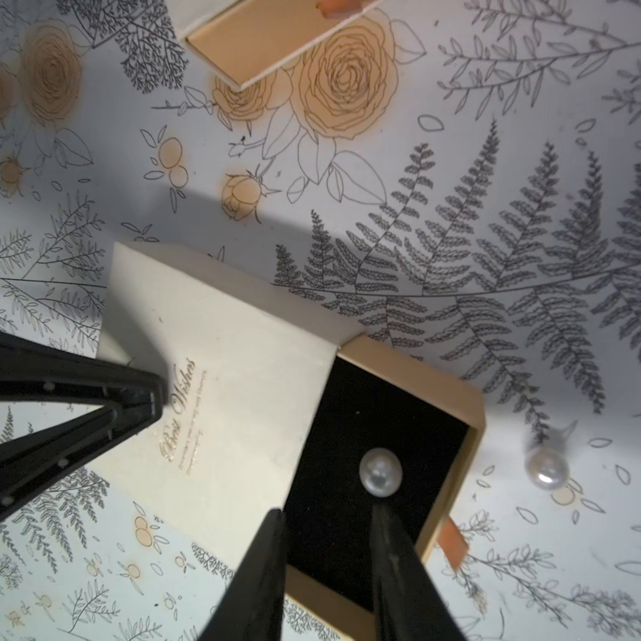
[request] how far left or right do the fingers have to go to be in line with the tiny shiny bead @ (378,466)
[reply] Right by 1.6 centimeters
[request] Along the gripper's forward direction, how far do the fingertips have left to the tiny shiny bead @ (378,466)?
[reply] About 1.9 centimeters
